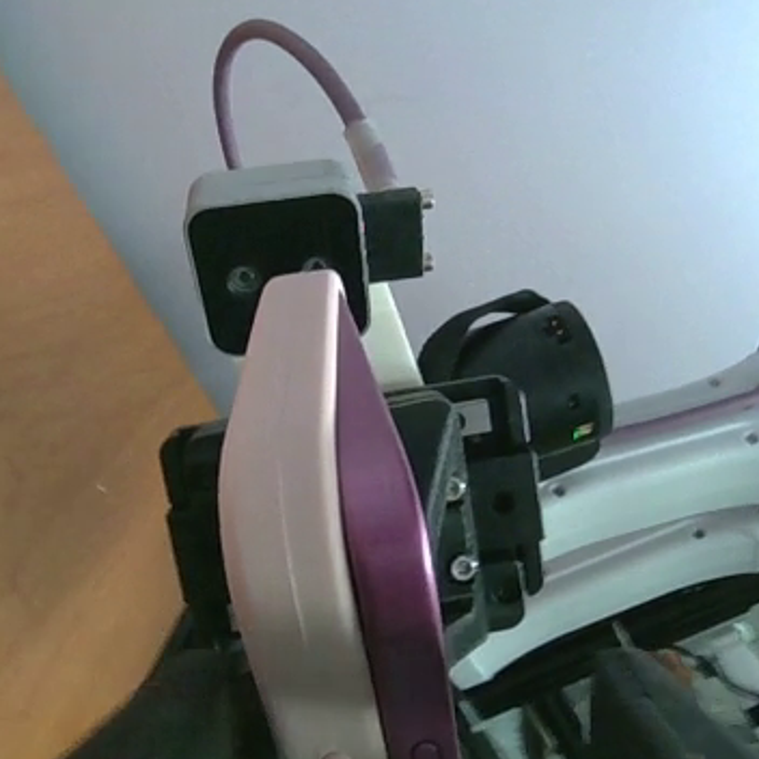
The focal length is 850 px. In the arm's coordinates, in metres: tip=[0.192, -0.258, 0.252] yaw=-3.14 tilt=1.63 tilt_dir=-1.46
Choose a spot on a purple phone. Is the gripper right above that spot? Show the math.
Purple phone: at (410, 587)
Where the gripper would land: left of the picture
Gap right in the picture ~ -0.018 m, after correcting for the viewing angle (in raw pixels, the point is right of the landing spot)
Gap up in the picture ~ -0.010 m
Picture right, in the arm's axes = (cos(yaw), sin(yaw)) = (cos(-3.14), sin(-3.14)) = (-1.000, -0.002)
Picture up, in the arm's axes = (-sin(yaw), cos(yaw)) = (0.002, -1.000)
Move = gap right * picture right + gap up * picture up = -0.018 * (-1.000, -0.002) + (-0.010) * (0.002, -1.000) = (0.018, 0.010) m
New position = tip + move = (0.192, -0.258) + (0.018, 0.010) = (0.210, -0.248) m
Length of the move = sqrt(0.018**2 + 0.010**2) = 0.021 m
Lined up (within 0.02 m)? 0.021 >= 0.02, so no
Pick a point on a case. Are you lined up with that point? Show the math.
Case: at (294, 522)
Where the gripper would land: left of the picture
Gap right in the picture ~ -0.028 m, after correcting for the viewing angle (in raw pixels, the point is right of the landing spot)
Gap up in the picture ~ -0.010 m
Picture right, in the arm's axes = (cos(yaw), sin(yaw)) = (cos(-3.14), sin(-3.14)) = (-1.000, -0.002)
Picture up, in the arm's axes = (-sin(yaw), cos(yaw)) = (0.002, -1.000)
Move = gap right * picture right + gap up * picture up = -0.028 * (-1.000, -0.002) + (-0.010) * (0.002, -1.000) = (0.028, 0.010) m
New position = tip + move = (0.192, -0.258) + (0.028, 0.010) = (0.220, -0.248) m
Length of the move = sqrt(0.028**2 + 0.010**2) = 0.030 m
Lined up (within 0.02 m)? 0.030 >= 0.02, so no
